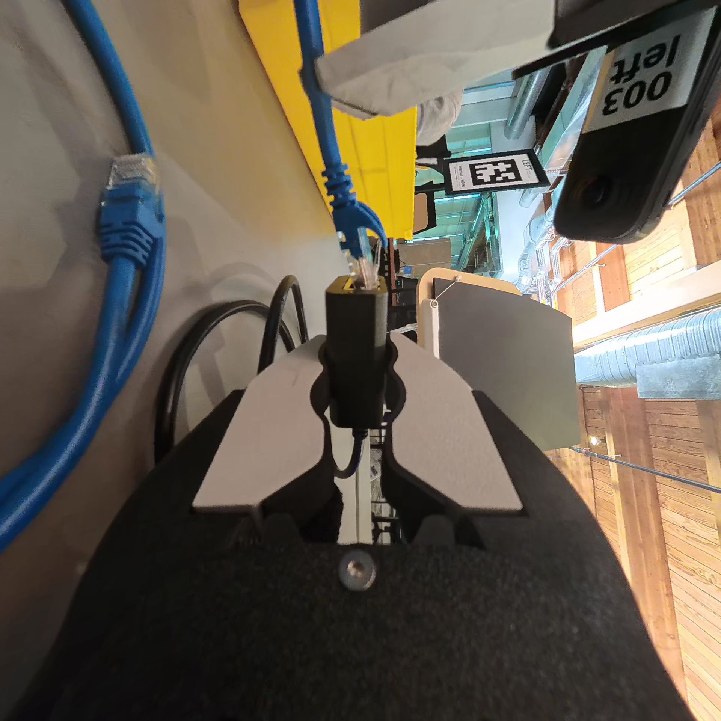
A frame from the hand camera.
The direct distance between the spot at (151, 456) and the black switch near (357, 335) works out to 85mm.
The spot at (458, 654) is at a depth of 41mm.
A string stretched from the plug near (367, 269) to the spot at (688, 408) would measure 4375mm.
